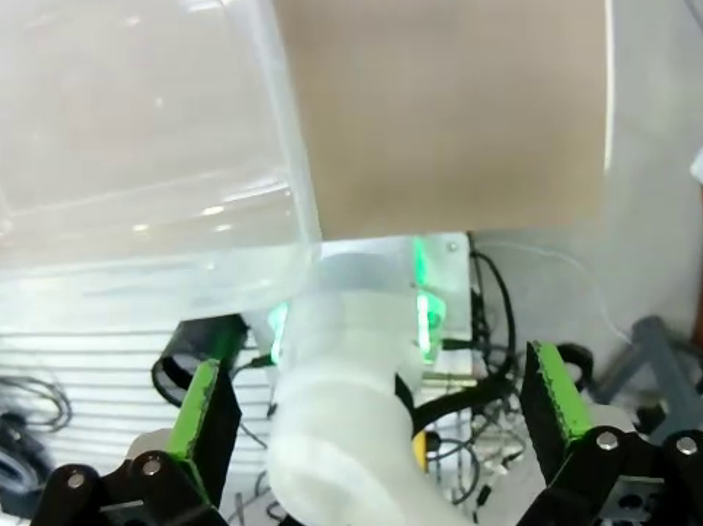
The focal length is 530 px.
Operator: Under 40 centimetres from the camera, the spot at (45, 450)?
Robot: no
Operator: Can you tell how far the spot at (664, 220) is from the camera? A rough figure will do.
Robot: Estimated at 126 centimetres.
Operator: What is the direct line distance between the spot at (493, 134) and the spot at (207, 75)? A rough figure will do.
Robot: roughly 19 centimetres
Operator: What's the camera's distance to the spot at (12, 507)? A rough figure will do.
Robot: I'd say 79 centimetres.
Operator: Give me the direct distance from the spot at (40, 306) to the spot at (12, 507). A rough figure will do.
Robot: About 50 centimetres apart.
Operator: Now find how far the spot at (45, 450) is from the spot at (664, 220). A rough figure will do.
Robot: Close to 152 centimetres.
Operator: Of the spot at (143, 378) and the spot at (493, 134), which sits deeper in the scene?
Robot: That's the spot at (143, 378).
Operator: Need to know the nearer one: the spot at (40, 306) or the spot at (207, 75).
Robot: Should be the spot at (207, 75).
